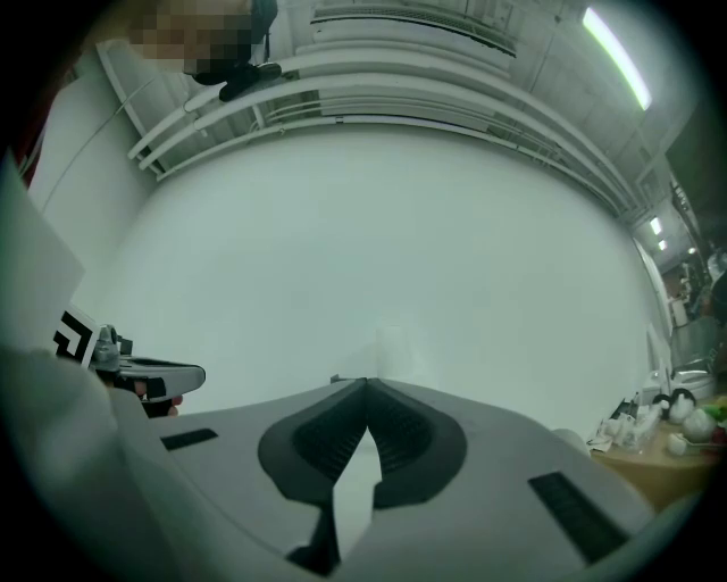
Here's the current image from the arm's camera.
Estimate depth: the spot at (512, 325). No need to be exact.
42 centimeters
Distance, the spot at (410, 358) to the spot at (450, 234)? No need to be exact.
43 centimeters
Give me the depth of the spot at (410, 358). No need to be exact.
39 centimeters
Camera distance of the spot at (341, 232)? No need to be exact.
54 centimeters
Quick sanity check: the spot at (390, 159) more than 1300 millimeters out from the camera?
no
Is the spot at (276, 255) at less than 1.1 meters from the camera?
yes
